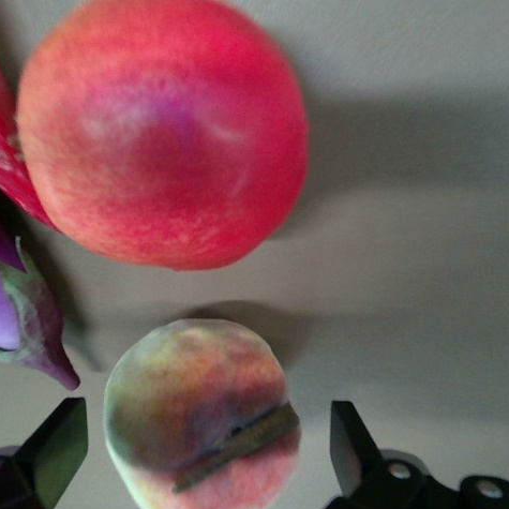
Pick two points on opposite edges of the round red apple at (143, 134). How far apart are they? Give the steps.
True span ≈ 7.1 cm
Edges: (19, 134), (305, 134)
Apparent span = 305 - 19 = 286 px
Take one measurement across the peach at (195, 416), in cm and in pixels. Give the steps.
True span ≈ 5.6 cm
Edges: (104, 416), (263, 416)
Apparent span = 263 - 104 = 159 px
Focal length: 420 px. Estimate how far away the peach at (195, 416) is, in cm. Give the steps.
Depth = focal length · true span / apparent span = 420 · 5.6 / 159 = 14.8 cm
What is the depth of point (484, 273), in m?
0.160
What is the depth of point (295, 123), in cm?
10.3
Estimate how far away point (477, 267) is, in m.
0.160
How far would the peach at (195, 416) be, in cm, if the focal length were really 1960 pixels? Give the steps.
Depth = focal length · true span / apparent span = 1960 · 5.6 / 159 = 69.0 cm
